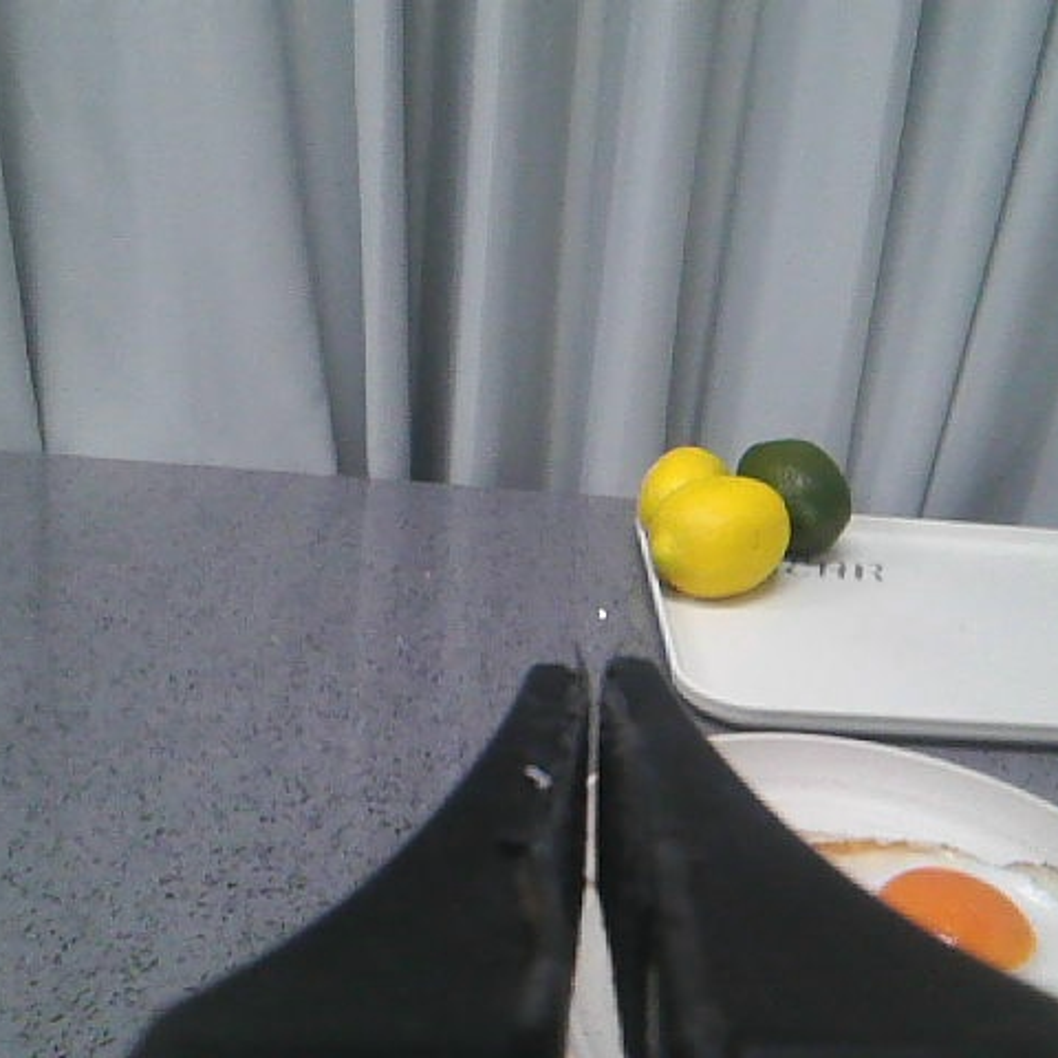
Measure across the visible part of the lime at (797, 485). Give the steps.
True size ≈ 7.0 cm
Endpoints: (771, 442), (833, 541)
Apparent size = √((833 - 771)² + (541 - 442)²) = 117 px
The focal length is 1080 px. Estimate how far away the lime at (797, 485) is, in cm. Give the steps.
Depth = focal length · true size / apparent size = 1080 · 7.0 / 117 = 64.6 cm
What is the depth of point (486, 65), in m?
0.681
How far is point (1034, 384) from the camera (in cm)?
76.2
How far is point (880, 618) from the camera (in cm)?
56.5
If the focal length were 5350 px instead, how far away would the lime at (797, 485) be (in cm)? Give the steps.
Depth = focal length · true size / apparent size = 5350 · 7.0 / 117 = 320.1 cm
